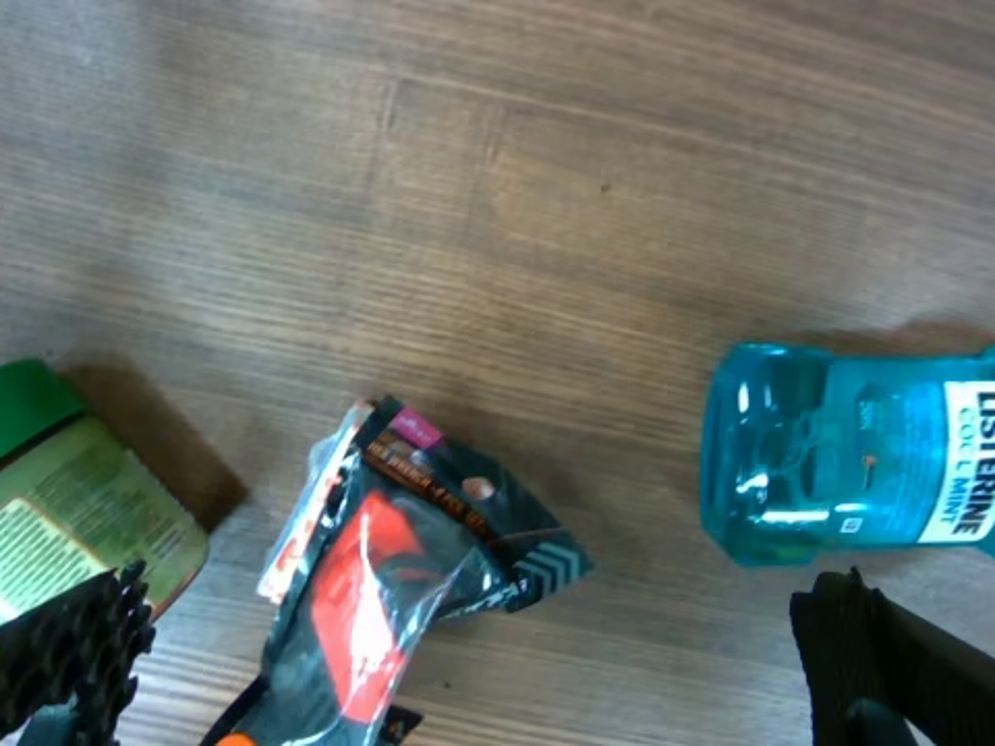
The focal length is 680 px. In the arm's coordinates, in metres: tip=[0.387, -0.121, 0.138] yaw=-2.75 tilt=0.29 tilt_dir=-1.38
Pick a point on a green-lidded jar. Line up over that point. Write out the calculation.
Green-lidded jar: pixel (1, 496)
Going straight down, the gripper lands at: (444, 429)
Offset right in the image ≈ -0.118 m
Offset up in the image ≈ -0.014 m
Image right, in the arm's axes = (cos(yaw), sin(yaw)) = (cos(-2.75), sin(-2.75)) = (-0.924, -0.382)
Image up, in the arm's axes = (-sin(yaw), cos(yaw)) = (0.382, -0.924)
Move = offset right · image right + offset up · image up = -0.118 · (-0.924, -0.382) + (-0.014) · (0.382, -0.924) = (0.104, 0.058) m
Target = tip + move = (0.387, -0.121) + (0.104, 0.058) = (0.491, -0.063) m
Distance to move = √(0.104² + 0.058²) = 0.119 m
Lined up before moving (within 0.02 m)? 0.119 ≥ 0.02, so no
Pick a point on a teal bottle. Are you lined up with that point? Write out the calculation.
Teal bottle: pixel (875, 452)
Going straight down, the gripper lands at: (444, 429)
Offset right in the image ≈ 0.142 m
Offset up in the image ≈ -0.011 m
Image right, in the arm's axes = (cos(yaw), sin(yaw)) = (cos(-2.75), sin(-2.75)) = (-0.924, -0.382)
Image up, in the arm's axes = (-sin(yaw), cos(yaw)) = (0.382, -0.924)
Move = offset right · image right + offset up · image up = 0.142 · (-0.924, -0.382) + (-0.011) · (0.382, -0.924) = (-0.135, -0.044) m
Target = tip + move = (0.387, -0.121) + (-0.135, -0.044) = (0.252, -0.165) m
Distance to move = √((-0.135)² + (-0.044)²) = 0.142 m
Lined up (within 0.02 m)? 0.142 ≥ 0.02, so no
